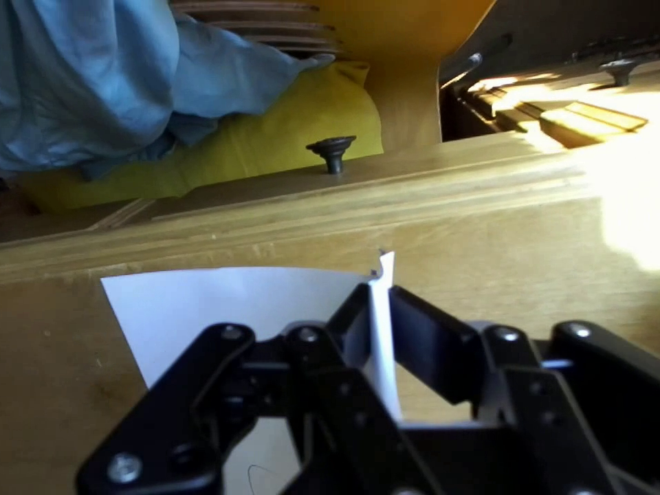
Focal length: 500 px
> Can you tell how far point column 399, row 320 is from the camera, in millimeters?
It's roughly 148 millimeters from the lens.
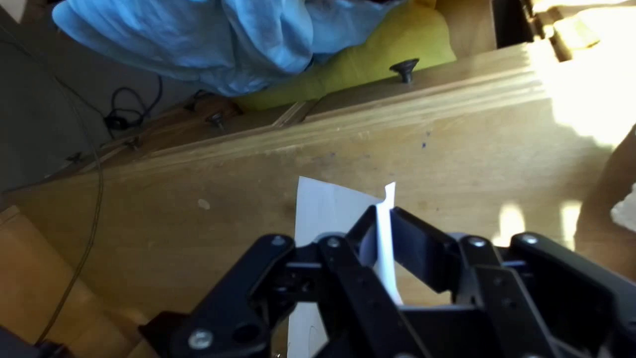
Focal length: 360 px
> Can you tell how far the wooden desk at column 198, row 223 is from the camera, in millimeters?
It's roughly 500 millimeters from the lens.
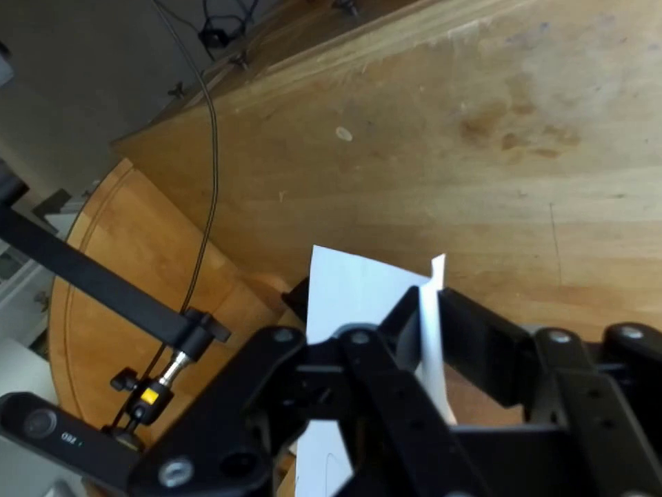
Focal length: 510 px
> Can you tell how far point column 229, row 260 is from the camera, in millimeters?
It's roughly 941 millimeters from the lens.
